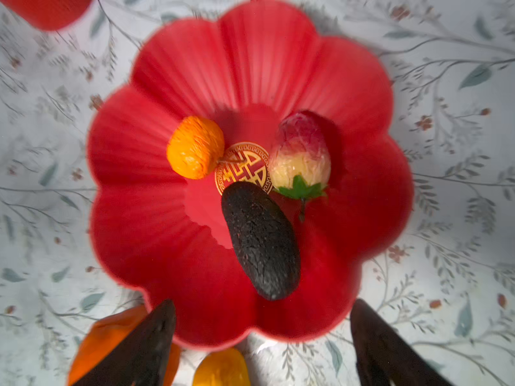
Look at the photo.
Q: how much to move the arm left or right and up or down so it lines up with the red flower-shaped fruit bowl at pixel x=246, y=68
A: left: 0.014 m, then up: 0.089 m
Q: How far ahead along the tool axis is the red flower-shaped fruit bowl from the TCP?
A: about 0.167 m
